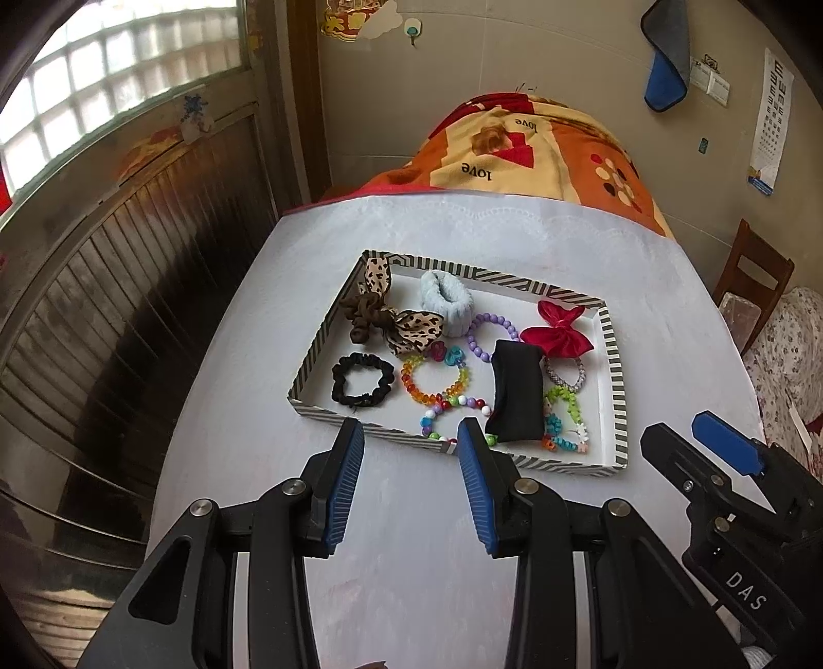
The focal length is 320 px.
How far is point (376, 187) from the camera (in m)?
0.461
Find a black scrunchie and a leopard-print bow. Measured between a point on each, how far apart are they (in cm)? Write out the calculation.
Black scrunchie: at (347, 363), depth ≈ 32.7 cm
Leopard-print bow: at (407, 331), depth ≈ 34.3 cm
Offset across the image ≈ 7.1 cm
Depth offset = 34.3 - 32.7 = 1.6 cm
Total distance = √(offset across the image² + depth offset²) = √(7.1² + 1.6²) = 7.3 cm
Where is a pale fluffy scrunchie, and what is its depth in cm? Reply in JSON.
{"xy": [458, 305], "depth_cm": 32.7}
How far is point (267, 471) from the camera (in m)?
0.262
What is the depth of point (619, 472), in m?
0.264
